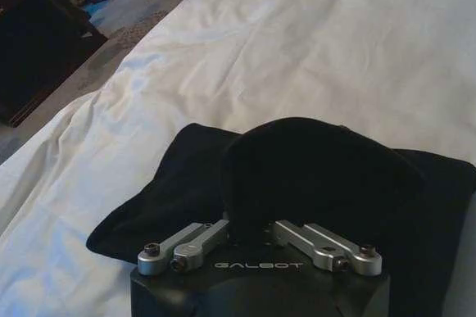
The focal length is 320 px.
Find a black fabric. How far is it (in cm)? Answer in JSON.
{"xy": [300, 169], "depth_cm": 19.0}
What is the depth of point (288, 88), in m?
0.38
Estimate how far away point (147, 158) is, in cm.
39.7
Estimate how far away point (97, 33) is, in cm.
313.2
